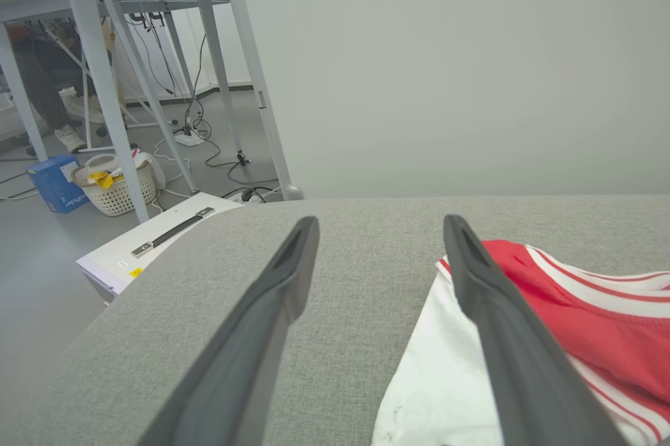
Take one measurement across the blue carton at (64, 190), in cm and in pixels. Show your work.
True size ~ 19.3 cm
Endpoints: (48, 158), (74, 209)
Size in pixels = sqrt((74 - 48)**2 + (209 - 158)**2) = 57 px
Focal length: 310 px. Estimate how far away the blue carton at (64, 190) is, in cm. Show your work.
Depth = focal length * true size / size in pixels = 310 * 19.3 / 57 = 105.0 cm
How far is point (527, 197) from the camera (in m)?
0.37
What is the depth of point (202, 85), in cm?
232.4
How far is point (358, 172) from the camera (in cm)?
63.7
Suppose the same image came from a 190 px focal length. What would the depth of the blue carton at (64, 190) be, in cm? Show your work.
Depth = focal length * true size / size in pixels = 190 * 19.3 / 57 = 64.3 cm
